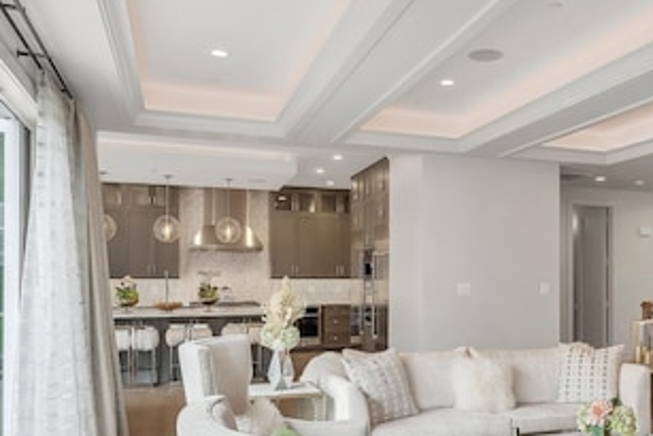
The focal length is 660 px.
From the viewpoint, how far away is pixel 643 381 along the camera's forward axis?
4.38 metres

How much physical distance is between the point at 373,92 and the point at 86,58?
1764 mm

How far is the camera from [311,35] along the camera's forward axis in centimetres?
445

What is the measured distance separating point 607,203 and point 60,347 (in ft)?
24.6

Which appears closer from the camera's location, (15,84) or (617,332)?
(15,84)

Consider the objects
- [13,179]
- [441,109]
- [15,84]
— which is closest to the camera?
[15,84]

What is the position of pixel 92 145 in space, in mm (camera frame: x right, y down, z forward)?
(-1646, -502, 5173)

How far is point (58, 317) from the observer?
13.6 feet

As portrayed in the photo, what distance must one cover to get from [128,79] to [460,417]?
3.08m

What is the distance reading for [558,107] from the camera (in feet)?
15.7

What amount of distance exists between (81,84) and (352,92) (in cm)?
171

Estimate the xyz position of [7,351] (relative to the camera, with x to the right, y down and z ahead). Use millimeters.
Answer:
(-2024, 890, 4601)

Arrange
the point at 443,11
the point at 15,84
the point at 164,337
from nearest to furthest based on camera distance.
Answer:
the point at 443,11 < the point at 15,84 < the point at 164,337

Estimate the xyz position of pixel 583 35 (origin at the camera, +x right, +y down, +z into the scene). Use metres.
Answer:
(1.70, -1.20, 4.20)

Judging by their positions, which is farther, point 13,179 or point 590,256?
point 590,256

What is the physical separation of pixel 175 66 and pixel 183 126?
69 centimetres

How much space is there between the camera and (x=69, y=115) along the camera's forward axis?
15.2 ft

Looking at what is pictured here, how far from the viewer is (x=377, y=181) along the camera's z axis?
7.76m

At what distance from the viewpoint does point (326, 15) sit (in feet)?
13.6

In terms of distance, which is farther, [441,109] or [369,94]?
[441,109]

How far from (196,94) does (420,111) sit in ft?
6.40

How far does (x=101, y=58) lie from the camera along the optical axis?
4.06 m

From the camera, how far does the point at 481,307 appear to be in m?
6.52
